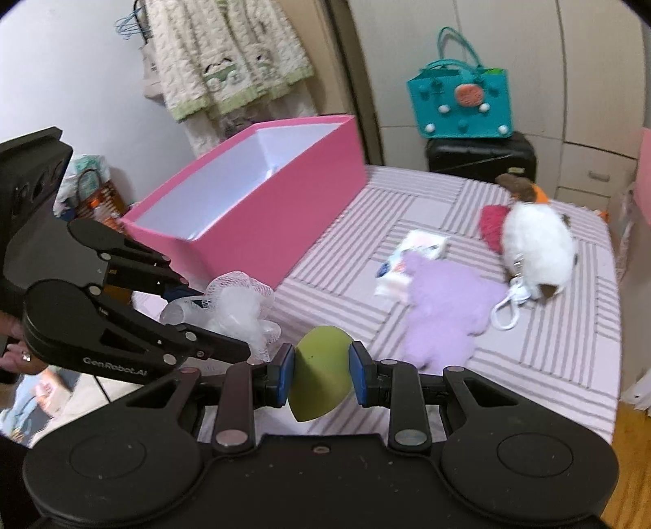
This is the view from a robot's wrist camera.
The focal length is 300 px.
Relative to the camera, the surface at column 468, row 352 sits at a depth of 204 millimeters.
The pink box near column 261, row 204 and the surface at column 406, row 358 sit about 190 millimeters from each other.
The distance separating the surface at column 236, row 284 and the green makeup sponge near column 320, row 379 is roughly 100 millimeters.
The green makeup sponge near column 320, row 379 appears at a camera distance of 140 millimeters.
